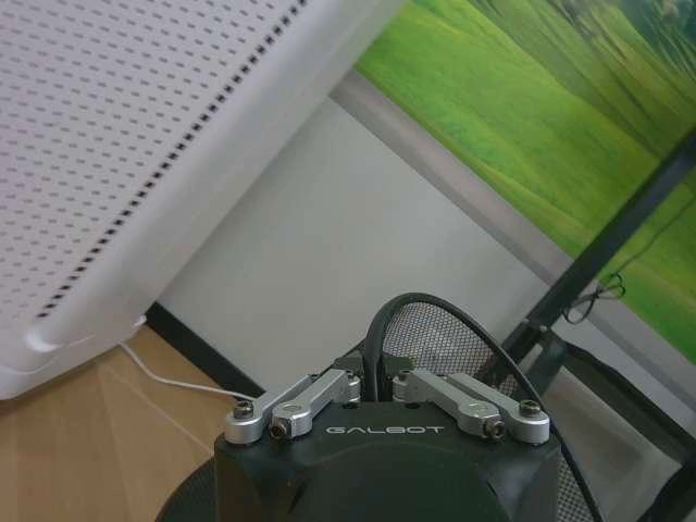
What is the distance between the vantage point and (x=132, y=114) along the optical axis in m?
0.464

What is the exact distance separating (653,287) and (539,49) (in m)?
0.621

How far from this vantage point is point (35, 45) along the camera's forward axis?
1.494 ft

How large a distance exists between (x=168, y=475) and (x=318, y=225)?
22.69 inches

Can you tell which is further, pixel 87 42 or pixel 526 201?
pixel 526 201

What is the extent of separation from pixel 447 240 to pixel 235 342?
55.3 cm

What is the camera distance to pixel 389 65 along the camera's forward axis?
971mm

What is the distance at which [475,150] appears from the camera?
0.987 metres

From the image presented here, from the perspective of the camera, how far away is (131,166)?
469 mm

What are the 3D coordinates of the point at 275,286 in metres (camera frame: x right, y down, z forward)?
(-0.174, 0.044, 1.004)

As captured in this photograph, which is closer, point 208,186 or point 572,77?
point 208,186

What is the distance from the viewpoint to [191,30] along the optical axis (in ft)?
1.501

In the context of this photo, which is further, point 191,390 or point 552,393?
point 552,393

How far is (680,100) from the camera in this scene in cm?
98.7

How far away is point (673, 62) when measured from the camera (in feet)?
3.217

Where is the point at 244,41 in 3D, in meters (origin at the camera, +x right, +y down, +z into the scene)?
(-0.115, -0.246, 0.462)

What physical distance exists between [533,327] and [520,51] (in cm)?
62.7

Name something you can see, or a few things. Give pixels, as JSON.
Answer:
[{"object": "mesh wall", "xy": [457, 342]}]
